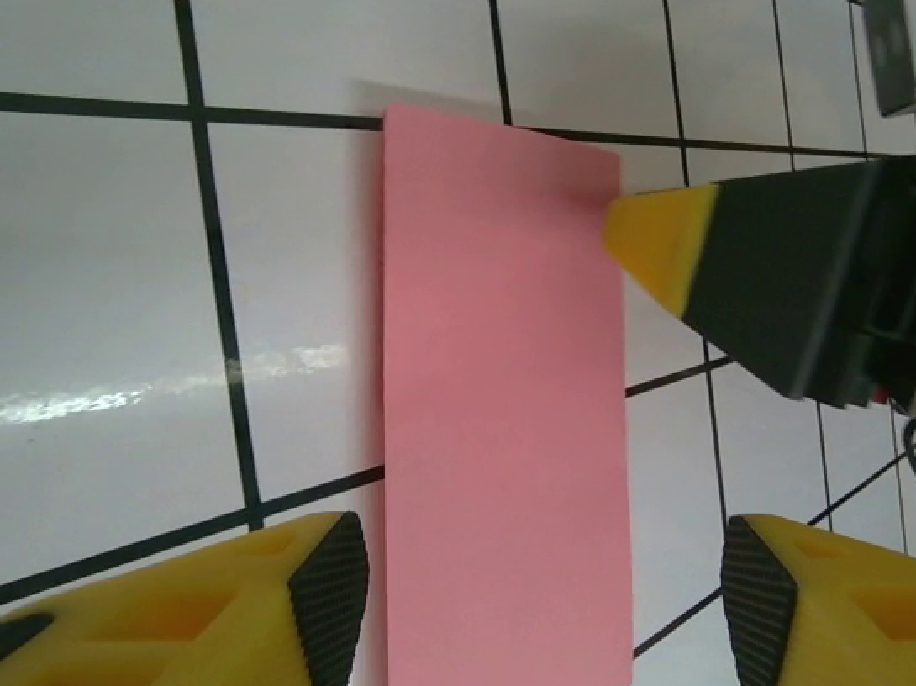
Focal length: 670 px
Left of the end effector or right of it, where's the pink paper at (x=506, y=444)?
left

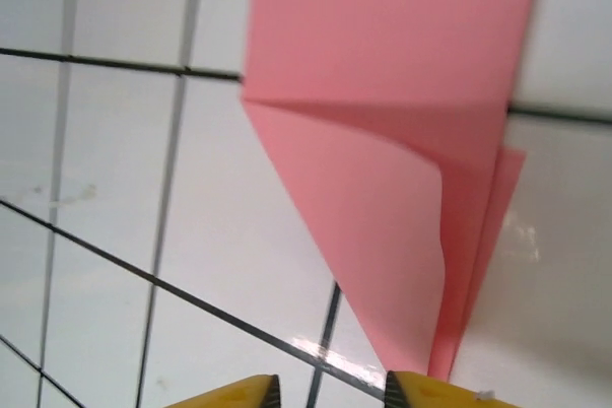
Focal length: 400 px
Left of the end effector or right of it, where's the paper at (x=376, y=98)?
right

